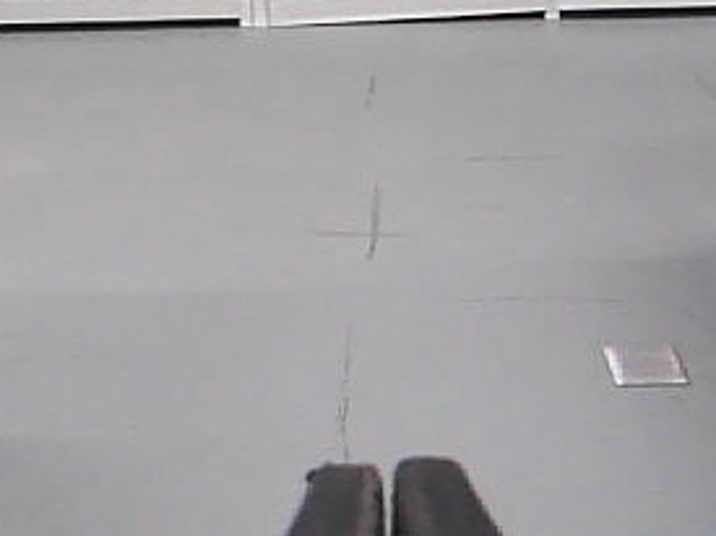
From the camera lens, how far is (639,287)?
2278 mm

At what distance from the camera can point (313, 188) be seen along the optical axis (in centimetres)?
274.1

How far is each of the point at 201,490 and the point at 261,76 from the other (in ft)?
6.200

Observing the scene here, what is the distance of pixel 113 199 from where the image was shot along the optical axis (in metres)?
2.733

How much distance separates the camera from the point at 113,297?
7.568ft

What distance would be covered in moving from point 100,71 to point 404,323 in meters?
1.724

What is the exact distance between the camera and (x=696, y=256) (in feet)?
7.801

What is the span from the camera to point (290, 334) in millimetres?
2167

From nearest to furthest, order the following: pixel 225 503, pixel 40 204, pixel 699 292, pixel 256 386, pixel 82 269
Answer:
pixel 225 503
pixel 256 386
pixel 699 292
pixel 82 269
pixel 40 204

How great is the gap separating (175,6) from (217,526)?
254.4cm

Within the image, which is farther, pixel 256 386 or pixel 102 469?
pixel 256 386

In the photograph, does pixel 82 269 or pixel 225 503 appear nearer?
pixel 225 503

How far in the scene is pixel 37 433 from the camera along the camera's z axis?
6.274 feet

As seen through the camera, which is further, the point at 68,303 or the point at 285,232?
the point at 285,232

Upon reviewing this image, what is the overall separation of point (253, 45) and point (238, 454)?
2126mm

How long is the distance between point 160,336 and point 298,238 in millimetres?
438

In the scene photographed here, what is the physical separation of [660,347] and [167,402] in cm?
78.7

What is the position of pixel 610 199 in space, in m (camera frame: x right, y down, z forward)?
(0.519, -0.142, 2.643)

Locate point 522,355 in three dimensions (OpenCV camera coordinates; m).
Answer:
(0.263, 0.141, 2.077)

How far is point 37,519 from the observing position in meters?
1.723

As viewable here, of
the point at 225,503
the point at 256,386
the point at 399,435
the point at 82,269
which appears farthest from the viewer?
the point at 82,269

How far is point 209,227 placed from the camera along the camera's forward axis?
257.6 cm

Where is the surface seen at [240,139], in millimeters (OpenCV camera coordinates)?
(-278, -305, 3037)
